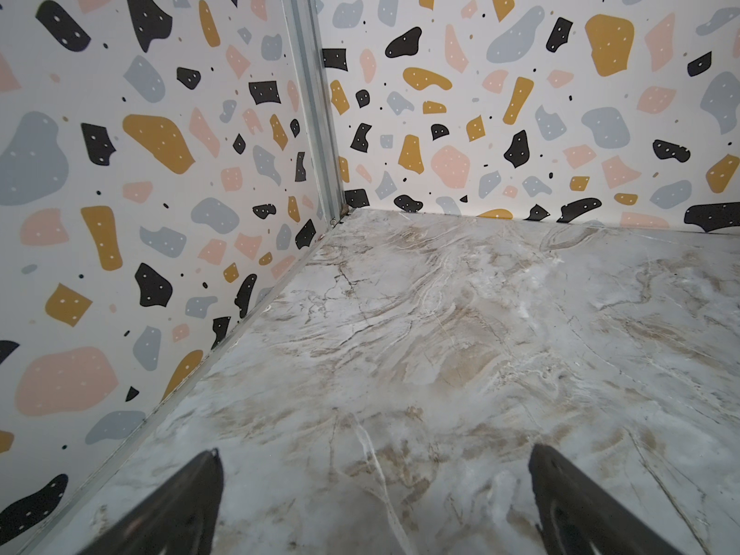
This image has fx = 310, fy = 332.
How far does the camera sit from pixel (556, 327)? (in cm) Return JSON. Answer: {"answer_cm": 27.3}
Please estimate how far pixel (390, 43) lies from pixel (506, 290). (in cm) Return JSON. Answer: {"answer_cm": 33.5}
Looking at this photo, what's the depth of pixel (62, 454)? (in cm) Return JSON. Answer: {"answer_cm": 24.6}
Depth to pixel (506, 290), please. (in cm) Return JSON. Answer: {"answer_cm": 31.9}
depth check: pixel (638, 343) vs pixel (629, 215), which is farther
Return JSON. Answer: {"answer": "pixel (629, 215)"}
